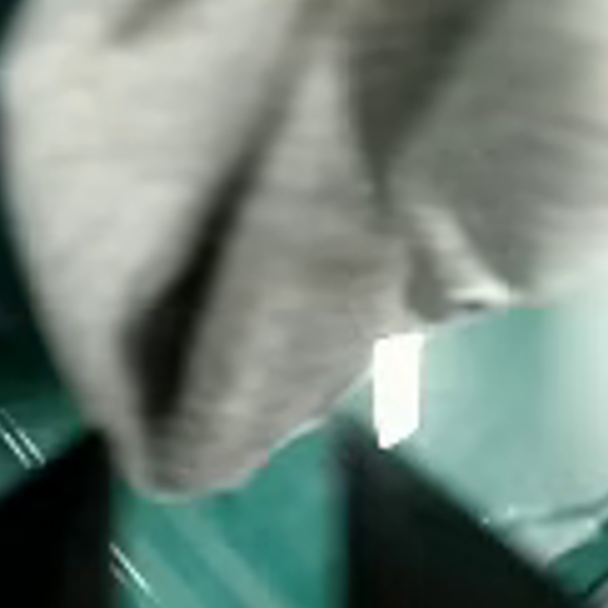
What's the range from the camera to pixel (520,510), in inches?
around 11.5 in

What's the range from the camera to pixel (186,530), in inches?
around 8.5 in

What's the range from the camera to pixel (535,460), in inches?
around 11.3 in

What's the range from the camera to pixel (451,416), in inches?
around 9.9 in

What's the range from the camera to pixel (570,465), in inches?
around 11.8 in

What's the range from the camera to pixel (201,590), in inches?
around 9.0 in

